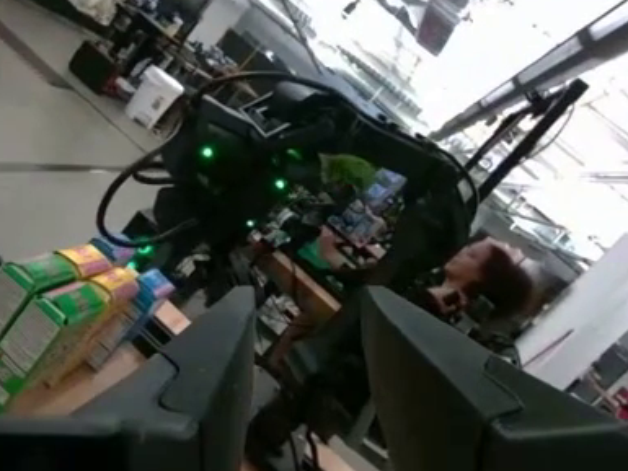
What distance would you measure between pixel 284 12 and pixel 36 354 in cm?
522.2

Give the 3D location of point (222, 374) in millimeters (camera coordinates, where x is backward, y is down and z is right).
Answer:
(-69, 18, -12)

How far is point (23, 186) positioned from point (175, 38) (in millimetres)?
3037

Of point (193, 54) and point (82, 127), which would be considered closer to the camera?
point (82, 127)

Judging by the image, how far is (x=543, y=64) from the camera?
301.5 cm

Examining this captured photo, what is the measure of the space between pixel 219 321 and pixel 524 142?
1760 millimetres

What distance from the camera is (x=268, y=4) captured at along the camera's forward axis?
16.867 ft

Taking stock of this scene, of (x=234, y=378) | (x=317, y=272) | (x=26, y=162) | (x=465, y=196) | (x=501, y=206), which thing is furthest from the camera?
(x=501, y=206)

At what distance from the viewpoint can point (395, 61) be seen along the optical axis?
199.22 inches

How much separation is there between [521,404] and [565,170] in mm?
5548

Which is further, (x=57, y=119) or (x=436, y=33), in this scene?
(x=436, y=33)

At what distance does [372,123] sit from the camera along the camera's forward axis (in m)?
0.536

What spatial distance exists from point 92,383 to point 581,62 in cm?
275.3

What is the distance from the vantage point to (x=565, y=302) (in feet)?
16.555

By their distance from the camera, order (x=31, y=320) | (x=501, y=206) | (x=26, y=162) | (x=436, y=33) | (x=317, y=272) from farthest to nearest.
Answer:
(x=501, y=206) → (x=436, y=33) → (x=26, y=162) → (x=317, y=272) → (x=31, y=320)

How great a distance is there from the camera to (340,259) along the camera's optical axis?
1.867 m

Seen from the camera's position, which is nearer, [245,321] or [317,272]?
[245,321]

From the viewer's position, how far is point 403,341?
8.3cm

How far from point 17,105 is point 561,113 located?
11.454 feet

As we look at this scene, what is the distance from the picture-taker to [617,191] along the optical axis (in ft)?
16.668

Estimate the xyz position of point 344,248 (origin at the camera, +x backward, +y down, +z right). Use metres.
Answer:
(-1.886, 0.045, 0.105)

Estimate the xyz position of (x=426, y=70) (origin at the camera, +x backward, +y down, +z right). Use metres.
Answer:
(-5.015, -1.547, 1.044)

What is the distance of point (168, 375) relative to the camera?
0.067 m
